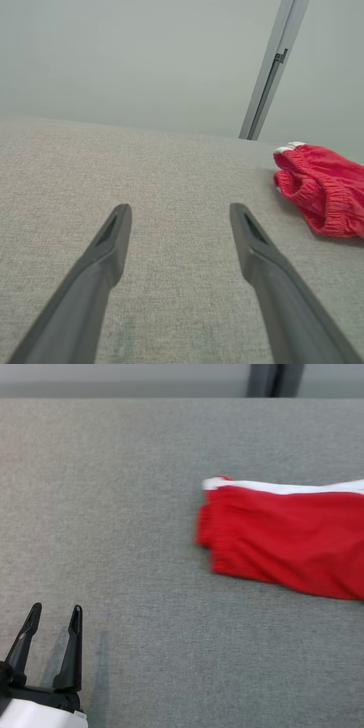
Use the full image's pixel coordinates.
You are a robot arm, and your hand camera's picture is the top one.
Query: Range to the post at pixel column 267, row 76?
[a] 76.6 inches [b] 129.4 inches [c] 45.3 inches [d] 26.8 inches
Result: d
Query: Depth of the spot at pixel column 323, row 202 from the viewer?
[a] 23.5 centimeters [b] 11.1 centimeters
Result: a
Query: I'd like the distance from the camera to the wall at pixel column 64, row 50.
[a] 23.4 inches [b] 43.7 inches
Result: a
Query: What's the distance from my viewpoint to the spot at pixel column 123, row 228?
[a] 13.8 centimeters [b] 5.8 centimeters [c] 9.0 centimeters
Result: c
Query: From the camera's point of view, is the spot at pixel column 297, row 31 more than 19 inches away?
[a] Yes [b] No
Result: a
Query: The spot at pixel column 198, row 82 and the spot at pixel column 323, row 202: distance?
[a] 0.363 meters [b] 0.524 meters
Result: b
